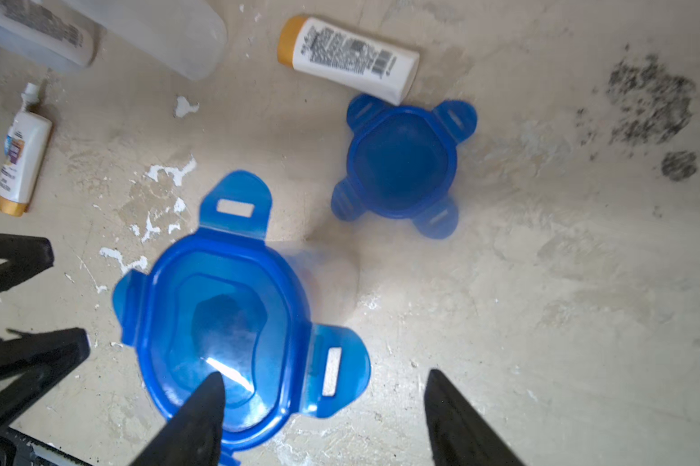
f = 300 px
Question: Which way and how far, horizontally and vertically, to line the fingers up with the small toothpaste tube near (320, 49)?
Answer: 0.4 cm to the left; 9.1 cm up.

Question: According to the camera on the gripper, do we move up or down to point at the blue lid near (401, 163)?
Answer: Up.

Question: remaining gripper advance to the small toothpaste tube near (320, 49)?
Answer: ~21.9 cm.

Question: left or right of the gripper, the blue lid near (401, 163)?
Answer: Right.

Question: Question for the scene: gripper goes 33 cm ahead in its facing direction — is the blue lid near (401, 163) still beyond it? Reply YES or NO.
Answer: NO.

